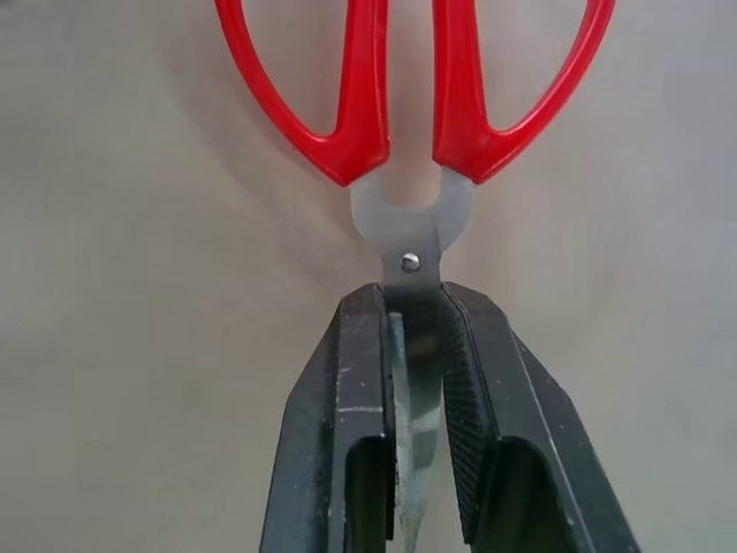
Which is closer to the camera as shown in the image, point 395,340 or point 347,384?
point 347,384

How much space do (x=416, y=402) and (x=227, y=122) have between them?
72 millimetres

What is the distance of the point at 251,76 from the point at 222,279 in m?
0.042

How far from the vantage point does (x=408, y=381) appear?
0.092m

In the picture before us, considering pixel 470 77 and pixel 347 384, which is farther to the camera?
pixel 470 77

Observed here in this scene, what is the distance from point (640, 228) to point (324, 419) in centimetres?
10.4

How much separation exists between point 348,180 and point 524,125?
0.041m

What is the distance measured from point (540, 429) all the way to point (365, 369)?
0.025 m

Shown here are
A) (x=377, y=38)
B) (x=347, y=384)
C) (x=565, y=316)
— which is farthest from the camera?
(x=565, y=316)

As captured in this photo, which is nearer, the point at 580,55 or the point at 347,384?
the point at 347,384

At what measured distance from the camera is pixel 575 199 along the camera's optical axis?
0.379ft

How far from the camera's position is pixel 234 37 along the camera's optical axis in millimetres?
91

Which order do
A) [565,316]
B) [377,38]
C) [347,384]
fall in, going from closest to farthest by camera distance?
[347,384], [377,38], [565,316]

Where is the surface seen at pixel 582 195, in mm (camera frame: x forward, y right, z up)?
(116, 55, 21)

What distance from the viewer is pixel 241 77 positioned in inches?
3.96

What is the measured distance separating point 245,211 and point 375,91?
3.7 centimetres

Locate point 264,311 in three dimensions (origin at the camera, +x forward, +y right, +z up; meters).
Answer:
(0.098, -0.023, -0.007)

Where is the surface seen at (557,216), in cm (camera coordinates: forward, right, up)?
(11.4, 4.8, 1.6)

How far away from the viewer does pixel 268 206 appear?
0.327 feet

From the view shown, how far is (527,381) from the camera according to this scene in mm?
65

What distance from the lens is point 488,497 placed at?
0.204 ft

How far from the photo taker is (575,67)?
100mm

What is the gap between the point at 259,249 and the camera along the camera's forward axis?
9.9 cm
